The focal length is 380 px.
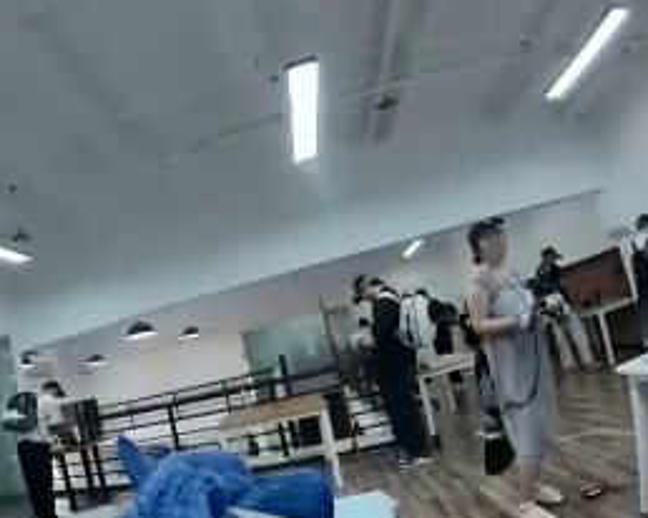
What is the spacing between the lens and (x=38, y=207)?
369.8cm

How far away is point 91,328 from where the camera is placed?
4131 millimetres

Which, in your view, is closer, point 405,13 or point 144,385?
point 405,13

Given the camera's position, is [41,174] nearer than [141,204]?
Yes

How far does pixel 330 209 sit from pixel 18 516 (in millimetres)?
5149

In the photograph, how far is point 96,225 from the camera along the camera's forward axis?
435.3cm

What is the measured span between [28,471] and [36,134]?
3260 millimetres

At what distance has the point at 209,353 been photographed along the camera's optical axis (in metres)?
5.379

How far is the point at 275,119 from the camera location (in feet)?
10.233

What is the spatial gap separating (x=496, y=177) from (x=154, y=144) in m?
3.982

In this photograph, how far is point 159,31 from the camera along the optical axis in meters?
2.506

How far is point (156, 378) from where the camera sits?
5.238 meters

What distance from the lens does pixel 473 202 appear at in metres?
4.776

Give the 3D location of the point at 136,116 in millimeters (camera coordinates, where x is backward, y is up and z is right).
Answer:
(-3214, 1397, -1646)

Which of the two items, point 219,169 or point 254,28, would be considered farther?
point 219,169

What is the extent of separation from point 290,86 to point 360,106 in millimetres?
2067

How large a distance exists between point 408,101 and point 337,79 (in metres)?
0.989

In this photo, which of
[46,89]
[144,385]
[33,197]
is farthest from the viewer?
[144,385]

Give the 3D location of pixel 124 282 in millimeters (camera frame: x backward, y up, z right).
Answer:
(-4278, -252, -2446)

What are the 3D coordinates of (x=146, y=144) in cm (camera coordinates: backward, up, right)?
(-363.6, 125.2, -175.1)

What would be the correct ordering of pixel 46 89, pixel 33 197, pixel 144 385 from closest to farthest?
pixel 46 89, pixel 33 197, pixel 144 385

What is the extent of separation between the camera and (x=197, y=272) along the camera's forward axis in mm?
4377

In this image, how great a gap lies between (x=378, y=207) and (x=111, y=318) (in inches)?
138.93
